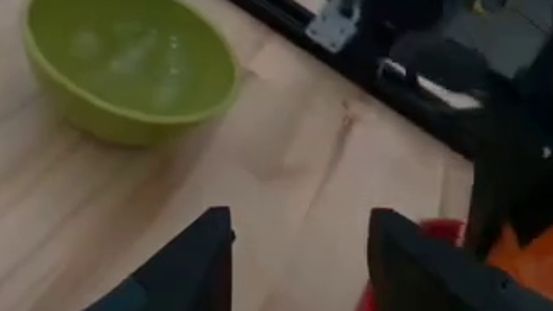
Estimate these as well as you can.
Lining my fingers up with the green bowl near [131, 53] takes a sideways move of 13.7 cm left.
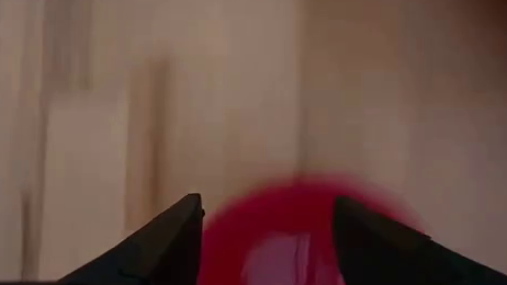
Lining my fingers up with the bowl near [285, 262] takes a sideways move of 1.2 cm right.
